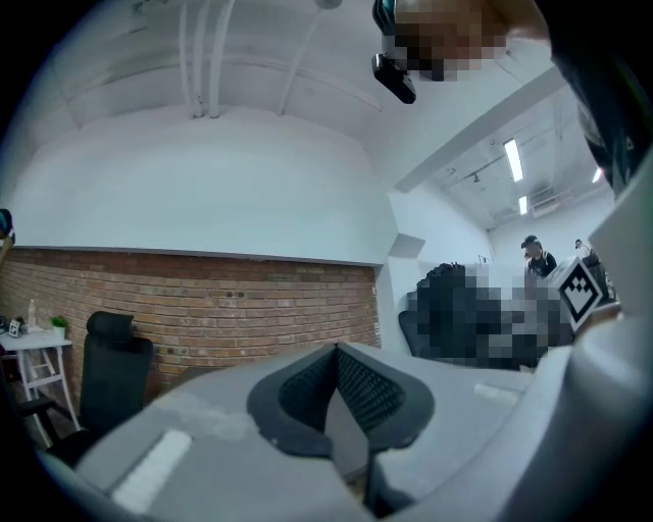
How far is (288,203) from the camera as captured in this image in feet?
3.207

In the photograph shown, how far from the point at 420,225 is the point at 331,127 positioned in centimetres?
152.9

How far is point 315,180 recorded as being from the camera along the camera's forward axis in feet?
3.736

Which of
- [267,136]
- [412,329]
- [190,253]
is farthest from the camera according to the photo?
[267,136]

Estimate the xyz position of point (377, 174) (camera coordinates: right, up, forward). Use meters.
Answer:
(0.506, 0.915, 1.435)

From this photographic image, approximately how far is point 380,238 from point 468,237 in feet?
8.305

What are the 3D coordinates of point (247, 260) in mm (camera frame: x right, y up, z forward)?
(-507, 12, 899)

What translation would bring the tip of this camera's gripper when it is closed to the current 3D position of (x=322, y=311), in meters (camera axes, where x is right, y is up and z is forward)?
(-0.045, -0.281, 0.906)

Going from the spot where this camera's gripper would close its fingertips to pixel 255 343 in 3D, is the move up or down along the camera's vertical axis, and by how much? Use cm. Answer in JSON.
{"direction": "down", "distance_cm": 41.7}

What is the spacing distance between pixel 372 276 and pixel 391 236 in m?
0.376

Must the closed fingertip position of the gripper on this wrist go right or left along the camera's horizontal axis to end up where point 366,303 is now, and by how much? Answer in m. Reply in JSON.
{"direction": "right", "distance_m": 0.297}

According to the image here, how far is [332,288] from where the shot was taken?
1.095m

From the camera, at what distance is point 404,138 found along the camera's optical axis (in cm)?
110.3

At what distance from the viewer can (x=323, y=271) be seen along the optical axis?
1105mm

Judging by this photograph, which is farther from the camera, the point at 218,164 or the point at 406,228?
the point at 406,228

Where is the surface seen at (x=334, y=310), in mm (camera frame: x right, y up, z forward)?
(41, -339, 1052)

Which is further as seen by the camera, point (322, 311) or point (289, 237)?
point (322, 311)

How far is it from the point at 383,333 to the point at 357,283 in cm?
44.8

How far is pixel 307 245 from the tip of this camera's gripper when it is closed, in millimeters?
873

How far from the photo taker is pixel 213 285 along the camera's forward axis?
0.773 metres

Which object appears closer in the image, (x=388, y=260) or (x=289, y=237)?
(x=289, y=237)

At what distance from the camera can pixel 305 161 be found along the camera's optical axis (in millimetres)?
1153

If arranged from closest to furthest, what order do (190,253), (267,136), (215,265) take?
(190,253) → (215,265) → (267,136)

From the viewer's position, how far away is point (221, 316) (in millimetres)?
749

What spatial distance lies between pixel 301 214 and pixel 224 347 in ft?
3.089

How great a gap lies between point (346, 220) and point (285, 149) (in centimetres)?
81.2

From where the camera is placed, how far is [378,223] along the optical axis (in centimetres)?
126.7
